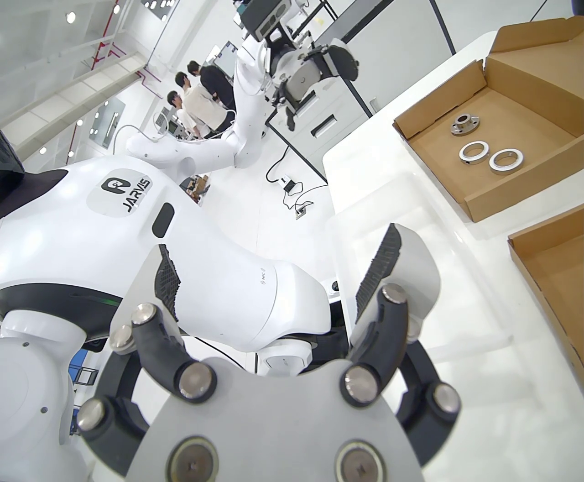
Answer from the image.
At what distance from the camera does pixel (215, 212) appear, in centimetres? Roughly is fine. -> Approximately 380 centimetres
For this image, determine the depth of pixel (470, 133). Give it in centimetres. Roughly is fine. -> Approximately 44 centimetres
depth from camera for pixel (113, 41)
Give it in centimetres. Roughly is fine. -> Approximately 456 centimetres
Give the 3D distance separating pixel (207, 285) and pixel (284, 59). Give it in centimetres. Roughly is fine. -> Approximately 39 centimetres
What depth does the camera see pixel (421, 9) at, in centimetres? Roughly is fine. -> Approximately 66 centimetres
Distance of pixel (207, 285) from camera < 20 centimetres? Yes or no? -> No
